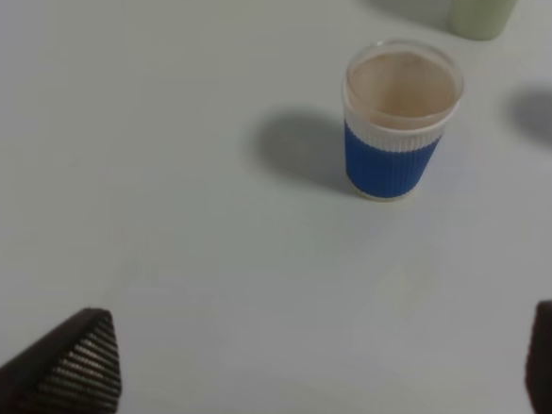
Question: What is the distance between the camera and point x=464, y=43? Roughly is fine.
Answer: Maybe 32 cm.

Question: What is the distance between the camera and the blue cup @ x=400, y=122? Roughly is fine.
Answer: Maybe 22 cm.

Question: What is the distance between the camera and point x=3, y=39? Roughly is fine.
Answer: Maybe 33 cm.

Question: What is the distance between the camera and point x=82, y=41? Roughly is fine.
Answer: Maybe 33 cm.

